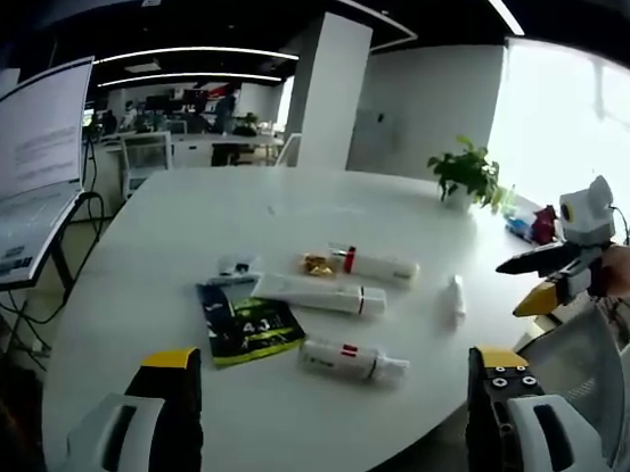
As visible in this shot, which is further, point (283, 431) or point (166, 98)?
point (166, 98)

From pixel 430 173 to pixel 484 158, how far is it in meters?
1.95

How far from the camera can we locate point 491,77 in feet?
5.56

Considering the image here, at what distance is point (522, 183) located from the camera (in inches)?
67.76

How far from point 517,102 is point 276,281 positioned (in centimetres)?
284.8

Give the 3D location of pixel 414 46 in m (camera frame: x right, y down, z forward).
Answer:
(1.361, -2.809, 2.491)

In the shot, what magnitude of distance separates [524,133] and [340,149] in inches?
91.72

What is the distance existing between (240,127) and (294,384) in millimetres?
3313

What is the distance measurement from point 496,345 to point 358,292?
248mm

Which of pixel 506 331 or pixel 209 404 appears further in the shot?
pixel 506 331

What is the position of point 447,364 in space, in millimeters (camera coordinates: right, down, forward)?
(170, 169, 249)

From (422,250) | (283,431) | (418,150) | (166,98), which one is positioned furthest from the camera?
(166,98)

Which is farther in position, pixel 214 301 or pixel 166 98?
pixel 166 98

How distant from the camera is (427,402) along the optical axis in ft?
0.66

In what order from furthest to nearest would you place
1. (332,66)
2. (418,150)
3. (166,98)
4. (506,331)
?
(166,98)
(418,150)
(332,66)
(506,331)

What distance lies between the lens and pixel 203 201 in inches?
25.25

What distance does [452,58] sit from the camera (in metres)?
2.04

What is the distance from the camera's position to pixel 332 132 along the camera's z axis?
2936 mm

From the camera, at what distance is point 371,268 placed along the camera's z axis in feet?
1.34

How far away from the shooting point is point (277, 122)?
560.3cm

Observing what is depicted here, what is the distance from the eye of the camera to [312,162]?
9.968 feet

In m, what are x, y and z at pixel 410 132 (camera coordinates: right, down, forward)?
(1.261, -1.412, 2.864)

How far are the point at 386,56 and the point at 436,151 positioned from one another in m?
1.97
